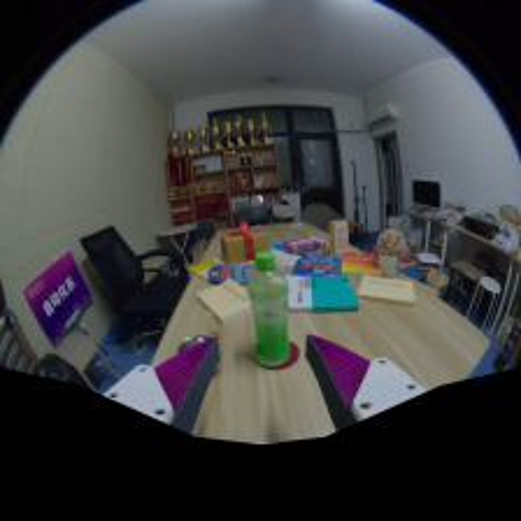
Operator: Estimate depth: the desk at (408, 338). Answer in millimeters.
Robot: 328 mm
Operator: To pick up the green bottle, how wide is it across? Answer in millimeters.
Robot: 52 mm
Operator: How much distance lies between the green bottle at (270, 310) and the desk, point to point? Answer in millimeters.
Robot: 322 mm
